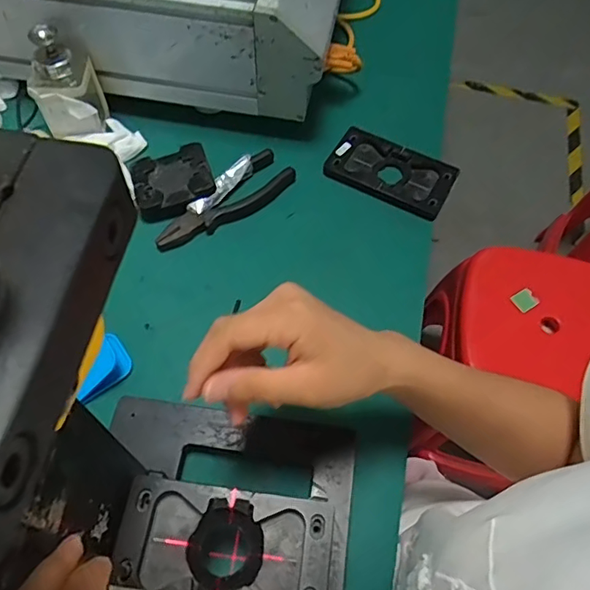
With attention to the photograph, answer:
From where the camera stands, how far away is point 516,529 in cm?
24.7

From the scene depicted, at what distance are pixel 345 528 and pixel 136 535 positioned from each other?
14.4 cm

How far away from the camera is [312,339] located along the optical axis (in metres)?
0.280

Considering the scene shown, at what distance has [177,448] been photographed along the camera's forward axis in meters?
0.392

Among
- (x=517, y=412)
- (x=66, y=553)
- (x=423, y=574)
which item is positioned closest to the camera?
(x=66, y=553)

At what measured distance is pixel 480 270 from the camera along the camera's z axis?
805mm

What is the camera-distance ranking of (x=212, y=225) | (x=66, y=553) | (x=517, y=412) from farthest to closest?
1. (x=212, y=225)
2. (x=517, y=412)
3. (x=66, y=553)

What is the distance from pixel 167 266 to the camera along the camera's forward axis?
0.490 metres

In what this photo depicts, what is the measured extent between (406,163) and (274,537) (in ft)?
1.289

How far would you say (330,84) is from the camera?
603 millimetres

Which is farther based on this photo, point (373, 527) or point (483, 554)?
point (373, 527)

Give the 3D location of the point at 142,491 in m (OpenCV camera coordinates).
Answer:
(-0.097, 0.125, 0.328)

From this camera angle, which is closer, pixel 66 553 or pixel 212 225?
pixel 66 553

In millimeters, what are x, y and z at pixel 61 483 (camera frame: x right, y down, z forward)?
(-108, 87, 240)

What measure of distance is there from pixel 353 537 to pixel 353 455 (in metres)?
0.058

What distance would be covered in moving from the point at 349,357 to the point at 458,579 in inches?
4.83

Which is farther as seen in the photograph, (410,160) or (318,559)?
(410,160)

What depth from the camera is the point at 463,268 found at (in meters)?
0.849

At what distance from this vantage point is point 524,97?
1588 mm

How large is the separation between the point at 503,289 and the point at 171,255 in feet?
1.764

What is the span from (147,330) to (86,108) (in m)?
0.239

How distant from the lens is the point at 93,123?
1.766 ft

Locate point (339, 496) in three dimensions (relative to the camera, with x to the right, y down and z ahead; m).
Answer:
(0.032, 0.147, 0.377)
